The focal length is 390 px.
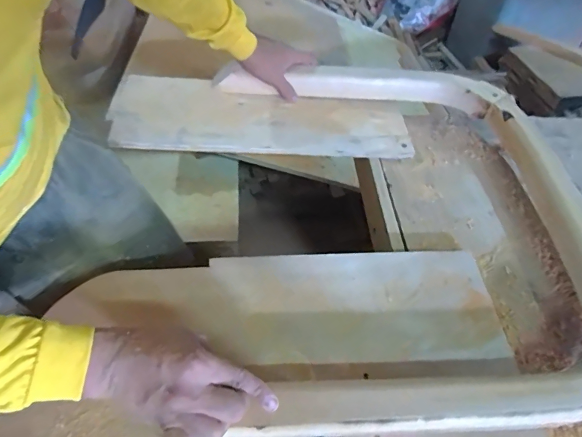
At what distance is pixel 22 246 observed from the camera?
1.465 ft

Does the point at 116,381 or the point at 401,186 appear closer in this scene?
the point at 116,381

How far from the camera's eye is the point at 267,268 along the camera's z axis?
49.8cm

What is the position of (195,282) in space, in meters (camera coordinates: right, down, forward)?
(-0.117, 0.078, 0.487)

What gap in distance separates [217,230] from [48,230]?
0.438 m

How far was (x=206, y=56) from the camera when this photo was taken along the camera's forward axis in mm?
1049

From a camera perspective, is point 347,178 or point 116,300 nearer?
point 116,300

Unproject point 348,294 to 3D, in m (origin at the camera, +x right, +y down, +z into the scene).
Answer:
(0.071, 0.094, 0.486)

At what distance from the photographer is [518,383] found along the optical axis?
0.397m

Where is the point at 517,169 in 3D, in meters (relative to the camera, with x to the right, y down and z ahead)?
(0.376, -0.081, 0.648)

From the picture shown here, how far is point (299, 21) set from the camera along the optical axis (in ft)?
4.764

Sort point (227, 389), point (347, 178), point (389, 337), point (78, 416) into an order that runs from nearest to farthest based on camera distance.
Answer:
point (227, 389)
point (78, 416)
point (389, 337)
point (347, 178)

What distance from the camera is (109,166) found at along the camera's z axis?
1.723ft

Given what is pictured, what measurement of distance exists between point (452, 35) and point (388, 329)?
2003 mm

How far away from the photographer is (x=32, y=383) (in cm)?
31.8

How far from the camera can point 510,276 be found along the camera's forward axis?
1.734 feet

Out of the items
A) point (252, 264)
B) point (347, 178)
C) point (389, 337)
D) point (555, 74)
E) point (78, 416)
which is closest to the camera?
point (78, 416)

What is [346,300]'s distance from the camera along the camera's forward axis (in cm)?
48.1

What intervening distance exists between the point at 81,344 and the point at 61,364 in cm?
2.0

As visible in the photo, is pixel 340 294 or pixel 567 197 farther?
pixel 567 197

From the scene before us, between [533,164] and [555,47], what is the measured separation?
4.041 ft

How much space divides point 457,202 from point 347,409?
370 millimetres

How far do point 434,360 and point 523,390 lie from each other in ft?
0.281
